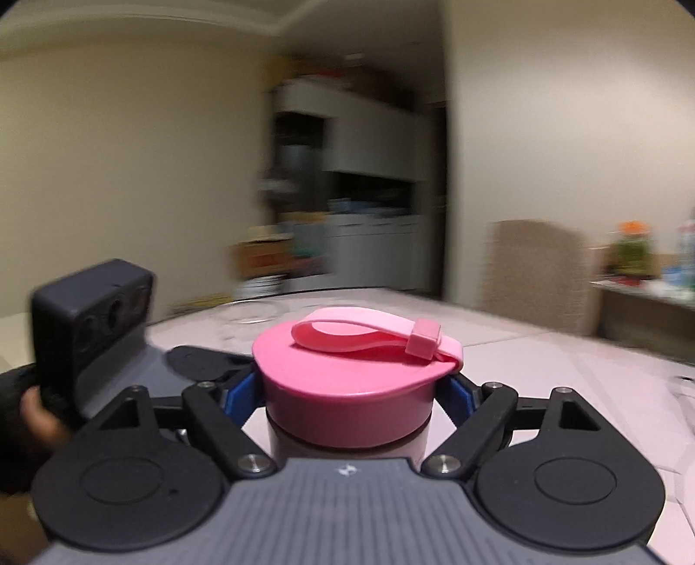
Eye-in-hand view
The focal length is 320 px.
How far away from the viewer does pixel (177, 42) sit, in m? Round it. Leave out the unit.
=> 1.59
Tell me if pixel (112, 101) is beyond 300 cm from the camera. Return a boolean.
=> False
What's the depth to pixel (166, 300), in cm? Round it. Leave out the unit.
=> 204
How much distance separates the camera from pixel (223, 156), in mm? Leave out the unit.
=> 2127
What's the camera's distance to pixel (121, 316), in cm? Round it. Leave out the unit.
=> 15
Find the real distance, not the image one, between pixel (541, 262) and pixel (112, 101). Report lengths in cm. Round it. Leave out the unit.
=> 264
